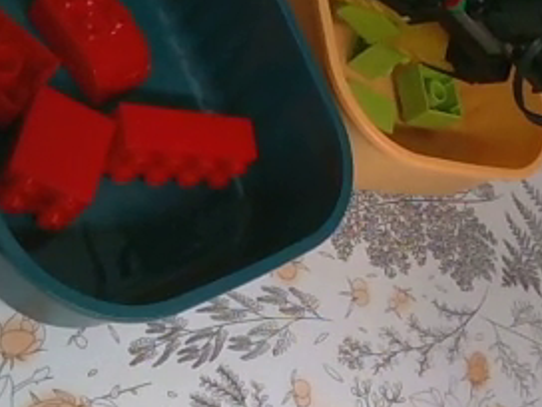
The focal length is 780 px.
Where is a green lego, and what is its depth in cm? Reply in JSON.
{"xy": [427, 92], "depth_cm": 45.1}
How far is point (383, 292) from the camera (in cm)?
42.7
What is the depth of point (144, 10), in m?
0.370
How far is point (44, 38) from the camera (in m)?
0.335
